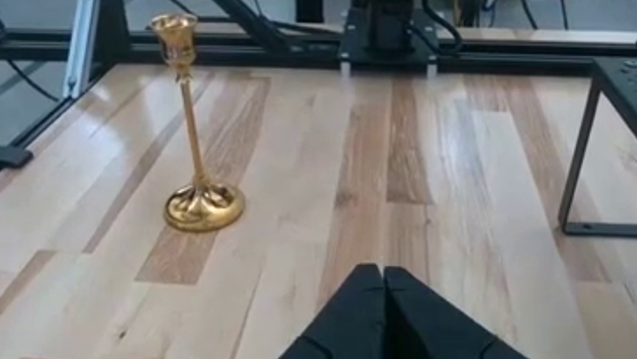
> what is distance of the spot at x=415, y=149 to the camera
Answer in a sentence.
The spot at x=415, y=149 lies at roughly 54.5 centimetres from the camera.
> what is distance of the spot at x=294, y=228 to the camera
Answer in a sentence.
The spot at x=294, y=228 lies at roughly 44.5 centimetres from the camera.
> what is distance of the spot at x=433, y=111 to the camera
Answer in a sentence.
The spot at x=433, y=111 lies at roughly 61.3 centimetres from the camera.
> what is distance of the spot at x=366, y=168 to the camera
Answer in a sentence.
The spot at x=366, y=168 lies at roughly 51.6 centimetres from the camera.
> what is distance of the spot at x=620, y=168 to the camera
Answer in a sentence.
The spot at x=620, y=168 lies at roughly 51.2 centimetres from the camera.
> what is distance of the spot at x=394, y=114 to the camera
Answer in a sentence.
The spot at x=394, y=114 lies at roughly 60.6 centimetres from the camera.
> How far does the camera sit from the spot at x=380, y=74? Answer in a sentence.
The estimated depth of the spot at x=380, y=74 from the camera is 69.6 centimetres.
